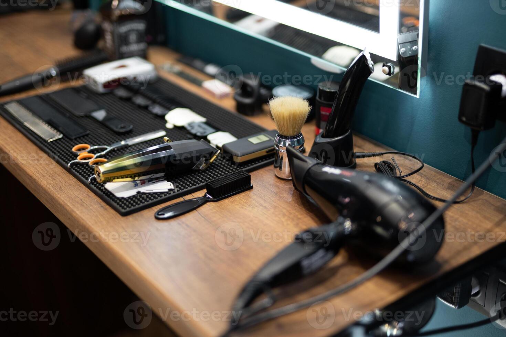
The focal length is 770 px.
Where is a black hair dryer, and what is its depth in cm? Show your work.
Pixel: (352, 223)
Endpoints: (240, 293), (428, 200)
Span in pixels = √((428 - 240)² + (293 - 200)²) = 210 px
Physical span ≈ 23.8 cm
Distance = focal length × physical span / span in pixels = 770 × 23.8 / 210 = 87.3 cm
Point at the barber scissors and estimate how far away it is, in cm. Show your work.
Pixel: (116, 146)
Endpoints: (68, 163), (165, 132)
Span in pixels = √((165 - 68)² + (163 - 132)²) = 102 px
Physical span ≈ 15.0 cm
Distance = focal length × physical span / span in pixels = 770 × 15.0 / 102 = 113.2 cm
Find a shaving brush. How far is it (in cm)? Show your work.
Pixel: (288, 129)
Endpoints: (283, 177), (291, 97)
Span in pixels = √((291 - 283)² + (177 - 97)²) = 80 px
Physical span ≈ 10.9 cm
Distance = focal length × physical span / span in pixels = 770 × 10.9 / 80 = 104.9 cm
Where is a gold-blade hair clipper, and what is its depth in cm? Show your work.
Pixel: (158, 160)
Endpoints: (92, 176), (217, 149)
Span in pixels = √((217 - 92)² + (176 - 149)²) = 128 px
Physical span ≈ 17.4 cm
Distance = focal length × physical span / span in pixels = 770 × 17.4 / 128 = 104.7 cm
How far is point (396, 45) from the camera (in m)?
1.028
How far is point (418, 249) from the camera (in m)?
0.853
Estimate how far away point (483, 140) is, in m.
1.008
